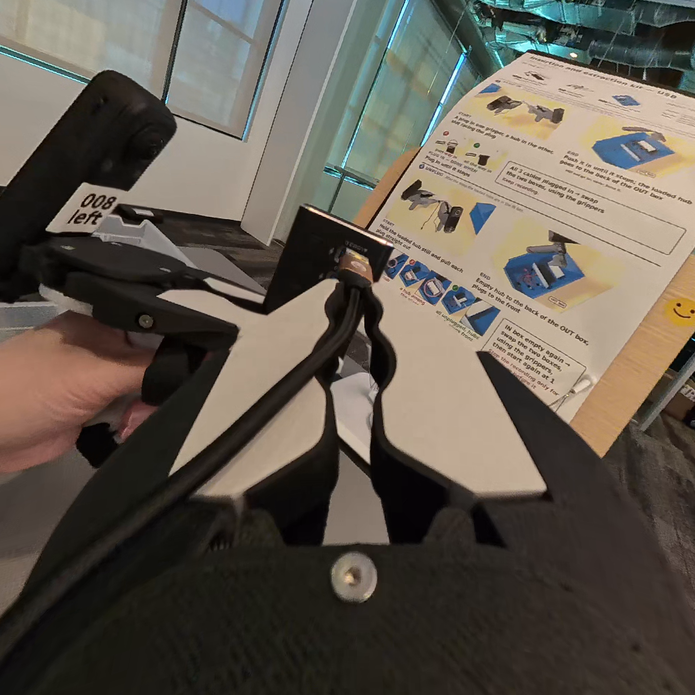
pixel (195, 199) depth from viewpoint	315 cm
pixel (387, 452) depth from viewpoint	7 cm
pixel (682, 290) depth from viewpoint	32 cm
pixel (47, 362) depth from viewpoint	18 cm
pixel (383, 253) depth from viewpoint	19 cm
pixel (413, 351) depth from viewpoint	10 cm
